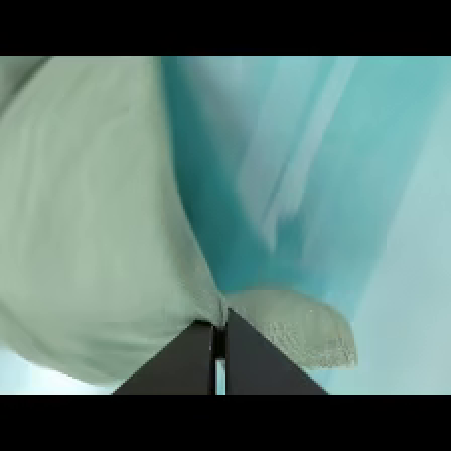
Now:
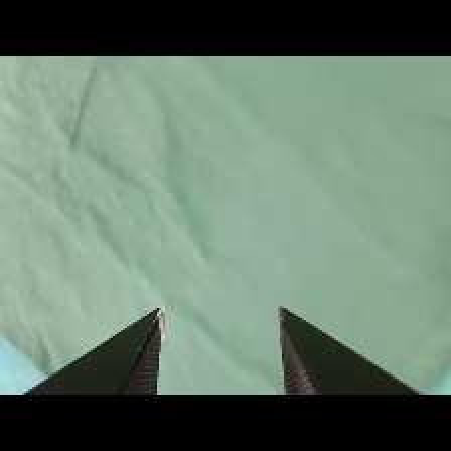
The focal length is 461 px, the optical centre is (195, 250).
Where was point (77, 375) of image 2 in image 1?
on the gripper
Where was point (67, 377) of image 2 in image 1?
on the gripper
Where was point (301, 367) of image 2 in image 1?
on the gripper
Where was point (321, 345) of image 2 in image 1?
on the gripper
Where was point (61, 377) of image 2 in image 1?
on the gripper
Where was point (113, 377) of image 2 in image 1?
on the gripper
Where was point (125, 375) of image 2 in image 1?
on the gripper
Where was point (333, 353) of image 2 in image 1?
on the gripper
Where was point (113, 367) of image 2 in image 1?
on the gripper
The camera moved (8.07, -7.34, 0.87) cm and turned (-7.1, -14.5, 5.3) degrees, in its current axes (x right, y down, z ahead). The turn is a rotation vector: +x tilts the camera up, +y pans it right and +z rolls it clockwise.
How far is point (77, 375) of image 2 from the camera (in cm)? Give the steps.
In image 1: it moves with the camera, so can't triangulate
Estimated depth ≈ 11.4 cm
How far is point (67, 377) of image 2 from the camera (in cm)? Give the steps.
In image 1: it moves with the camera, so can't triangulate
Estimated depth ≈ 11.3 cm
